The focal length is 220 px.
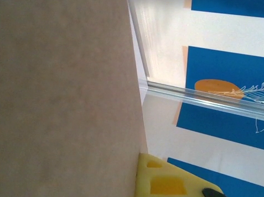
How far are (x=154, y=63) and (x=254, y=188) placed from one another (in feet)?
1.60

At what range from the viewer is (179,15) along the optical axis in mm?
486

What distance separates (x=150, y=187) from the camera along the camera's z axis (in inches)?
2.72

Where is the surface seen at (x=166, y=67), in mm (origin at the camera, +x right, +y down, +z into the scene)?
(112, -102, 709)

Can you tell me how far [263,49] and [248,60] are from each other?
0.05 meters

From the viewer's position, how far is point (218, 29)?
0.49 m

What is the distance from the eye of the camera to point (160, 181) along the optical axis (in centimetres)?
7.3

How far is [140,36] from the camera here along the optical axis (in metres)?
0.60

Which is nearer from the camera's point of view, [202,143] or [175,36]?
[175,36]

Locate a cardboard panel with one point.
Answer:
[35,74]

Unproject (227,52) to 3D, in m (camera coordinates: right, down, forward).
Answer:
(0.242, -0.118, 0.547)

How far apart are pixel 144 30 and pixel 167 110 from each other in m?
0.35

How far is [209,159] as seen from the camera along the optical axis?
72.3 centimetres

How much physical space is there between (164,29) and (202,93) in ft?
1.09

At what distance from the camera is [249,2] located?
0.40 meters

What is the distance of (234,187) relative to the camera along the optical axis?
2.228ft

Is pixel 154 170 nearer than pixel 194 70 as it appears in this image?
Yes

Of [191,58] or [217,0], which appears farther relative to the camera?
[191,58]
